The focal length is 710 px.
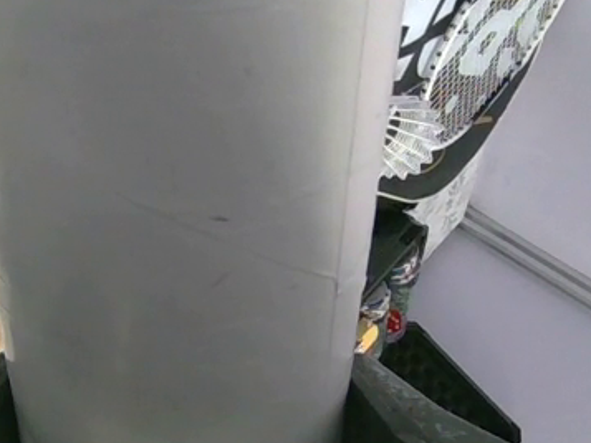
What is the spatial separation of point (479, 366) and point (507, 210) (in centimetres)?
22.0

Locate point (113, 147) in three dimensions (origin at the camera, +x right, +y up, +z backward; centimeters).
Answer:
(-2.0, 0.8, -7.9)

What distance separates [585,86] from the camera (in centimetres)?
81.4

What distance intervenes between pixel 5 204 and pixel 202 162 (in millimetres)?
27

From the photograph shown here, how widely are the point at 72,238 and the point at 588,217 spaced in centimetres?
94.1

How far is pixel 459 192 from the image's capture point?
991 mm

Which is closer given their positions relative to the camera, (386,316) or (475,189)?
(386,316)

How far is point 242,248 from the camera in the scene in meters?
0.09

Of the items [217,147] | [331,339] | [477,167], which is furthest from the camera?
[477,167]

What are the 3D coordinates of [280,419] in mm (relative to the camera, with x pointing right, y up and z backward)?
(-2, -28, -101)

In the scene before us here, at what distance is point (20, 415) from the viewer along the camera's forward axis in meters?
0.11

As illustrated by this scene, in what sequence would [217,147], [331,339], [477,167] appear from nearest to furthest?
[217,147] < [331,339] < [477,167]

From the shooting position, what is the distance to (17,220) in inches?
3.41

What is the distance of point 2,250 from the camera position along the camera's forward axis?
0.09 meters

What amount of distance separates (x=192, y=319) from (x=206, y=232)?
0.01 m

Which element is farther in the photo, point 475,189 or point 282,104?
point 475,189

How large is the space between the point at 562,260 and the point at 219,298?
1017 mm

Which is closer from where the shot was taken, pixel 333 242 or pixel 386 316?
pixel 333 242

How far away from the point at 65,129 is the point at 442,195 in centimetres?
88.0

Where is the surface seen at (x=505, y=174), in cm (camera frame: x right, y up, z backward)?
(27.4, 6.0, -99.4)

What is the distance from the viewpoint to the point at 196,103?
0.254 feet

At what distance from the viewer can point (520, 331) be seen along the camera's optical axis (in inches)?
39.98

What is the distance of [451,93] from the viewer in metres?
0.66
